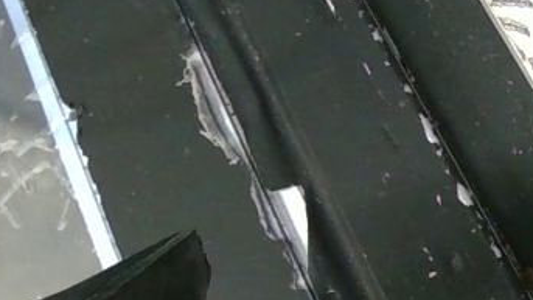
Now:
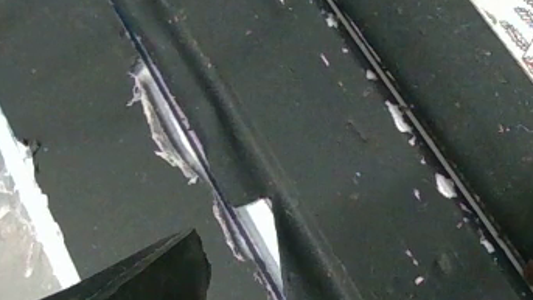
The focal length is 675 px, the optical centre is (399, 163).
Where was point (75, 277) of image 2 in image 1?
[108, 237]
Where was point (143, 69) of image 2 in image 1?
[195, 53]
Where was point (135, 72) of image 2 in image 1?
[187, 55]
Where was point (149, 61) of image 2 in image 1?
[201, 47]
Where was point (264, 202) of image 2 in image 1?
[297, 189]
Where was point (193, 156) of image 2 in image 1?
[235, 139]
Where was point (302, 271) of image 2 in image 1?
[326, 254]
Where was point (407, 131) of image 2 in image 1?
[435, 142]
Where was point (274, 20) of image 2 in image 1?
[323, 27]
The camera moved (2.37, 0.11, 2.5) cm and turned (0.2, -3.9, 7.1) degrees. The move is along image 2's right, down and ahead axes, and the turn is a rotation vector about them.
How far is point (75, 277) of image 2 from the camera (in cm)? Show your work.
In image 1: (108, 237)
Lens distortion: small
Without the rotation = (108, 237) rotated by (-0.2, 3.9, -7.1) degrees = (172, 269)
Shift in x = 172 - 75 = 97 px
Pixels from centre = 172 - 399 = -227 px
Depth = (focal length × move right - pixels from centre × move ahead) / shift = (675 × 2.37 - (-227) × 2.5) / 97 = (1599.75 - (-567.5)) / 97 = 2167.25 / 97 = 22.3 cm
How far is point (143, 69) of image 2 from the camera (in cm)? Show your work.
In image 1: (195, 53)
Lens distortion: small
Without the rotation = (195, 53) rotated by (-0.2, 3.9, -7.1) degrees = (233, 80)
Shift in x = 233 - 143 = 90 px
Pixels from centre = 233 - 399 = -166 px
Depth = (focal length × move right - pixels from centre × move ahead) / shift = (675 × 2.37 - (-166) × 2.5) / 90 = (1599.75 - (-415)) / 90 = 2014.75 / 90 = 22.4 cm
